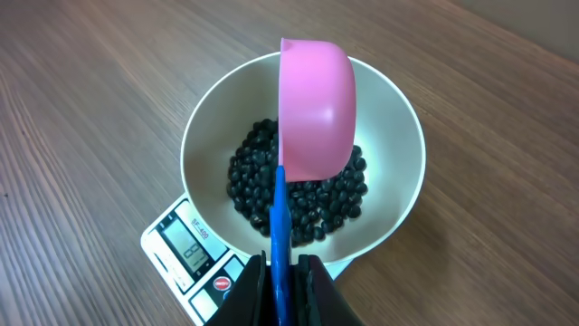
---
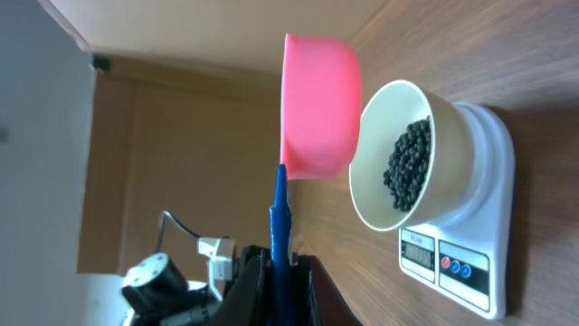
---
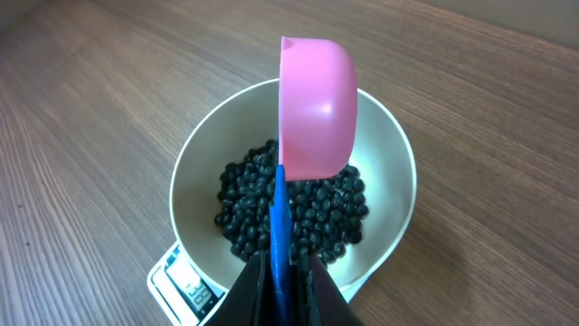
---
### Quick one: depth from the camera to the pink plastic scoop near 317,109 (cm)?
approx. 12.1 centimeters

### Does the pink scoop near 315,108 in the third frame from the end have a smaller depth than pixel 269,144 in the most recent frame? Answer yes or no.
yes

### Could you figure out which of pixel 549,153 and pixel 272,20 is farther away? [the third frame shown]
pixel 272,20

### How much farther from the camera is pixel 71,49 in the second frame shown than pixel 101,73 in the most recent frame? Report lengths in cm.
175.8 centimeters

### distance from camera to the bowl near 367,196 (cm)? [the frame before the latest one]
approx. 38.9 centimeters

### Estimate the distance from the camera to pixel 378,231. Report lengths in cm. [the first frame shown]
approx. 19.0 centimeters

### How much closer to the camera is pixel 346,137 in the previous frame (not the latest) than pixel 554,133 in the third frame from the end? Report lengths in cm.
16.8 centimeters

